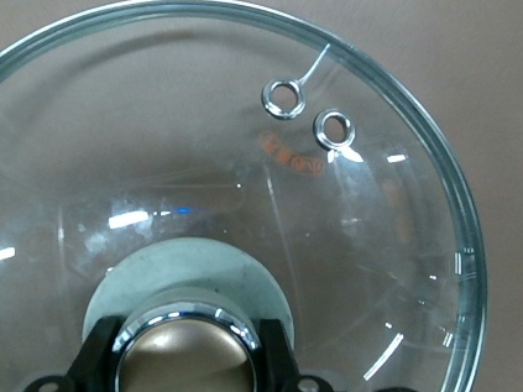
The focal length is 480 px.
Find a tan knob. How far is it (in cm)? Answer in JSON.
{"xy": [186, 371], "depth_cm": 13.6}
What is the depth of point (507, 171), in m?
0.232
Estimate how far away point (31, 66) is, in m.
0.218
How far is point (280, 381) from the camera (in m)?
0.122
